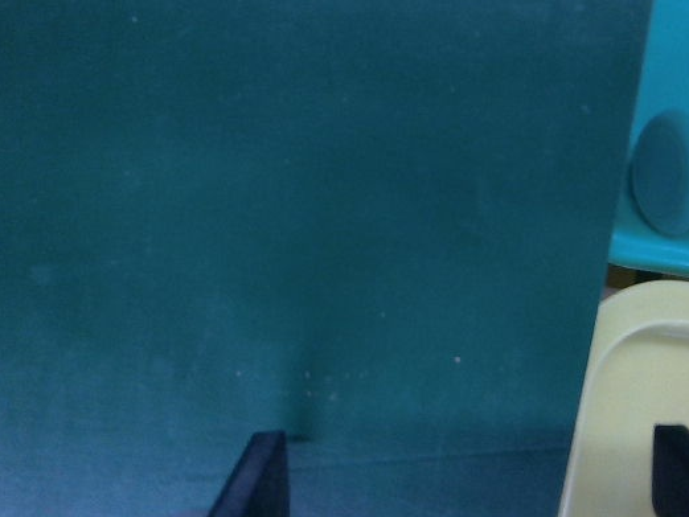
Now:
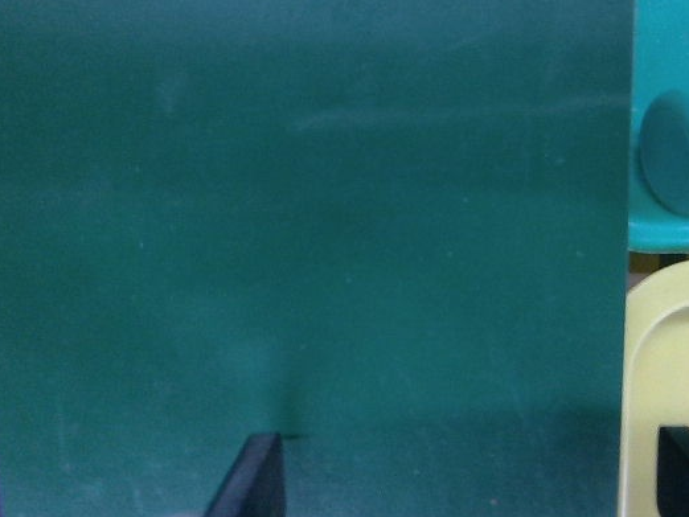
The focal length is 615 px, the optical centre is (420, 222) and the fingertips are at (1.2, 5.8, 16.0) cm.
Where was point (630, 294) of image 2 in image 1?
[602, 304]
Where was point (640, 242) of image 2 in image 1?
[620, 255]
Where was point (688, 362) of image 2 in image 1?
[648, 384]
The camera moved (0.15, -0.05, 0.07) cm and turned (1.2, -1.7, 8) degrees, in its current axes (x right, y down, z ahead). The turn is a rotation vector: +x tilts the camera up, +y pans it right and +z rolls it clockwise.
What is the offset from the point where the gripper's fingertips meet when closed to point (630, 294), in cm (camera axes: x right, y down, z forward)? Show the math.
In image 1: (602, 304)
Lens distortion: small
With the camera's turn undone = (602, 304) rotated by (-1.2, 1.7, -8) degrees = (633, 290)
Shift in y = 290 - 294 = -4 px, too small to triangulate
Depth by eye ≈ 19.2 cm
Right of the camera = (x - centre x) · depth / focal length = (630 - 420) · 19.2 / 615 = 6.6 cm
Down from the camera = (y - centre y) · depth / focal length = (294 - 222) · 19.2 / 615 = 2.2 cm
From the fingertips = (right, down, depth) - fingertips = (6.6, 2.2, 19.2) - (1.2, 5.8, 16.0) = (5.4, -3.6, 3.2) cm
If I closed now, would that point be between the fingertips? no
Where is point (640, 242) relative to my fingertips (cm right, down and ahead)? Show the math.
In image 1: (620, 255)
Lens distortion: small
With the camera's turn undone = (620, 255) rotated by (-1.2, 1.7, -8) degrees = (644, 239)
Shift in x = 644 - 640 = 4 px, too small to triangulate
Depth by eye ≈ 19.5 cm
Right of the camera = (x - centre x) · depth / focal length = (640 - 420) · 19.5 / 615 = 7.0 cm
Down from the camera = (y - centre y) · depth / focal length = (242 - 222) · 19.5 / 615 = 0.6 cm
From the fingertips = (right, down, depth) - fingertips = (7.0, 0.6, 19.5) - (1.2, 5.8, 16.0) = (5.8, -5.2, 3.5) cm
If I closed now, would that point be between the fingertips? no
